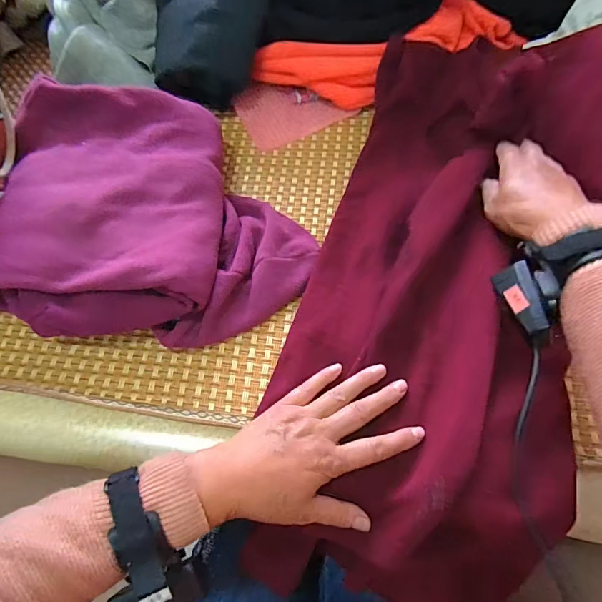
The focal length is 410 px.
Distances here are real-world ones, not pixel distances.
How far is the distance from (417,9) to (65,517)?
688 millimetres

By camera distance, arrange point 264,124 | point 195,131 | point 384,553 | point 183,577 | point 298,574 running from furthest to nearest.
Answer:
point 264,124 → point 195,131 → point 298,574 → point 384,553 → point 183,577

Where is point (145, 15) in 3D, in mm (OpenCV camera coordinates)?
(-220, -393, 593)

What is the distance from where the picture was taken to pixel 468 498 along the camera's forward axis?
33.1cm

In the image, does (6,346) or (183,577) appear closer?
(183,577)

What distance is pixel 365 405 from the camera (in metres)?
0.36

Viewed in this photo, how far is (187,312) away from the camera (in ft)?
1.29

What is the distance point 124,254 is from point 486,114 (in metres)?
0.43

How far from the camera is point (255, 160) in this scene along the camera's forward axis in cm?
55.8

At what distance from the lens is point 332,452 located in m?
0.34

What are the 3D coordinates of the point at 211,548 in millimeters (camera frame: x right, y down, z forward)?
(-95, 262, 401)

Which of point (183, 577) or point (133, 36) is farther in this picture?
point (133, 36)

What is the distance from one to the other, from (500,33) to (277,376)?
0.57 metres

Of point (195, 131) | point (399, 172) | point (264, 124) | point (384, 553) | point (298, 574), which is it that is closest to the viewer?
point (384, 553)

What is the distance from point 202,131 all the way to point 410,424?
15.20 inches

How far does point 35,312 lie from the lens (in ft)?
1.23

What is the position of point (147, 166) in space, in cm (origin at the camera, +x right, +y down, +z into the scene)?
(-16.6, -14.1, 43.9)

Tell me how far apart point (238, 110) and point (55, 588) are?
22.88 inches

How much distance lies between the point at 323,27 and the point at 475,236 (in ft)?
1.16

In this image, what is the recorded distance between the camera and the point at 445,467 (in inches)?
13.36

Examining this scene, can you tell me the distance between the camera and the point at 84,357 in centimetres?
40.8

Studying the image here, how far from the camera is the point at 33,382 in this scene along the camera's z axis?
38.8 centimetres

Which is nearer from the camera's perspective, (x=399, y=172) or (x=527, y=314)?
(x=527, y=314)
